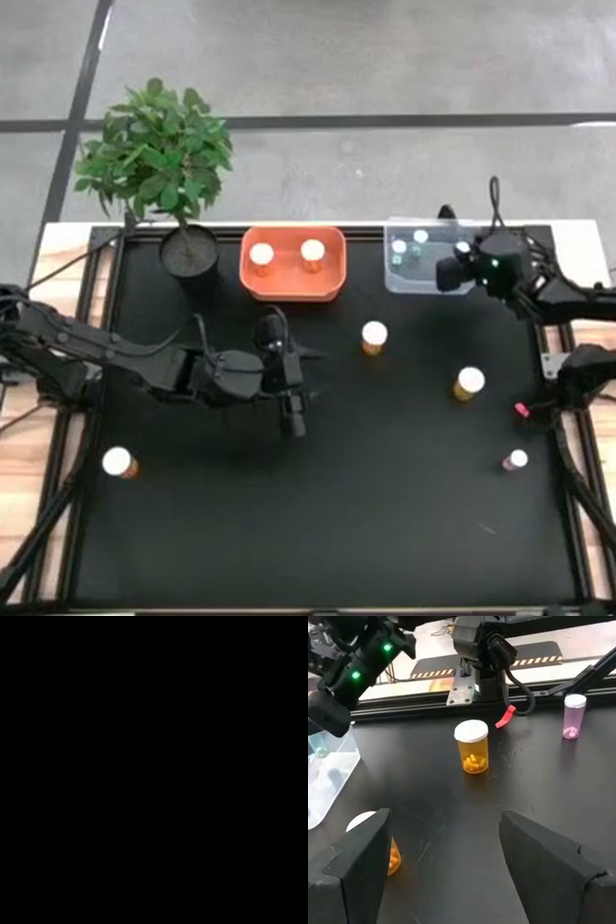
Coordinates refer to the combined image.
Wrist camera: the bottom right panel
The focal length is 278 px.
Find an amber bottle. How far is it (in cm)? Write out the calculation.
Location: (471, 747)
Edge pixels: (470, 719), (472, 773)
Apparent span = √((472 − 470)² + (773 − 719)²) = 54 px
Physical span ≈ 7.7 cm
Depth = focal length × physical span ÷ apparent span = 278 × 7.7 ÷ 54 = 39.6 cm
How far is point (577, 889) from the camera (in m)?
0.061
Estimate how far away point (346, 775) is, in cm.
46.3
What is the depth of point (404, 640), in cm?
37.6
